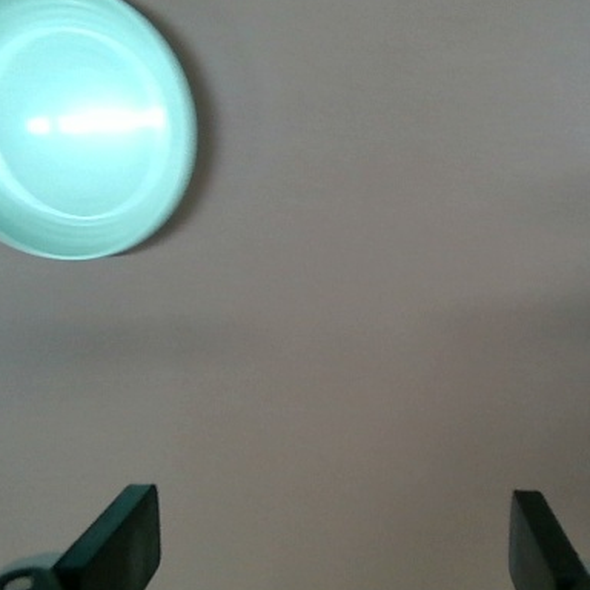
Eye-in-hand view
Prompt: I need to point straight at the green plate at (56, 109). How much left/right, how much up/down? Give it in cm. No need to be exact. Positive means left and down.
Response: [23, -18]

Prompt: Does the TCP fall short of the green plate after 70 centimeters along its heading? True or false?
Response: False.

